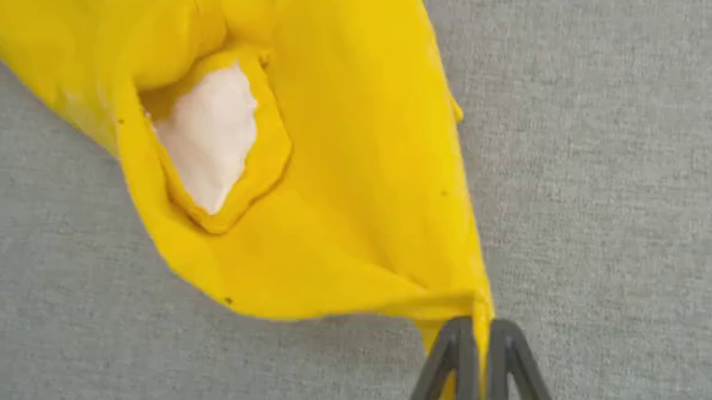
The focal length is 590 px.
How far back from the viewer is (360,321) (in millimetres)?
167

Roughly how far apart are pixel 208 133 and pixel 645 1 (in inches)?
5.68

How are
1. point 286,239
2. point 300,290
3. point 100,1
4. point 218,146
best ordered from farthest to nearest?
point 100,1 → point 218,146 → point 286,239 → point 300,290

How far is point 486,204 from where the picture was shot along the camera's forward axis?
0.169 m

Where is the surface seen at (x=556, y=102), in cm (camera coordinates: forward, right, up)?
(17.5, 6.0, 3.0)

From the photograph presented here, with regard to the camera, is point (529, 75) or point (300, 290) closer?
point (300, 290)

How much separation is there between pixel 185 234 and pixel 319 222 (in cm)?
3.5

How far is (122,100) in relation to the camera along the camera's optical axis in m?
0.185

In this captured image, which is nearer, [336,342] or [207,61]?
[336,342]

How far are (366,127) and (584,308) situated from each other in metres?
0.074

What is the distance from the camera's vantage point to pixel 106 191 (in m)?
0.213

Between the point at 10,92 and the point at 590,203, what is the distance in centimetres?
21.7

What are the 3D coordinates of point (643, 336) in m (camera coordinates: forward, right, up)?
(0.139, 0.074, -0.035)

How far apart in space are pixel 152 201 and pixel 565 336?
0.115 meters

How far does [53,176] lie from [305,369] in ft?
0.390

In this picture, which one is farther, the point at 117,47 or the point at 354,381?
the point at 117,47

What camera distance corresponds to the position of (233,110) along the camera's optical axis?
200 mm

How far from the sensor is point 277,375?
0.550ft

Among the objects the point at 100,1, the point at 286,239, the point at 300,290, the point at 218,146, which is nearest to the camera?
the point at 300,290

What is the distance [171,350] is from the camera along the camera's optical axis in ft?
0.594

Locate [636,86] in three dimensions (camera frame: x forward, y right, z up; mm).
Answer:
(169, 83, 34)

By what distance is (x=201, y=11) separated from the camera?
0.673 feet

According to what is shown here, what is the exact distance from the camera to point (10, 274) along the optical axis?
0.694ft
